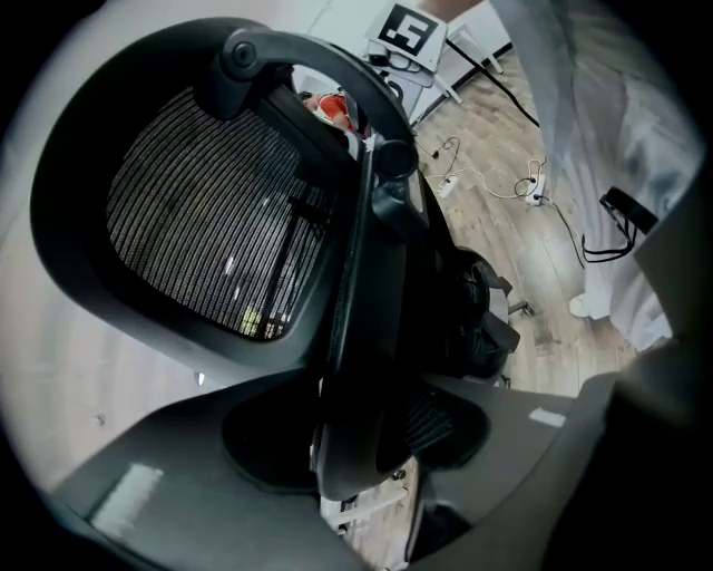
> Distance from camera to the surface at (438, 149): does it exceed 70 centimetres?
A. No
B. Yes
B
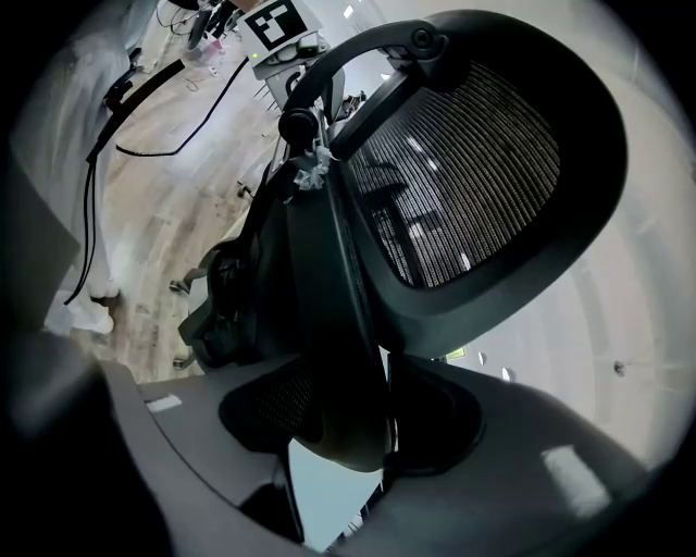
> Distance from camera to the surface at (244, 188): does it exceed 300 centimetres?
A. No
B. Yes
A
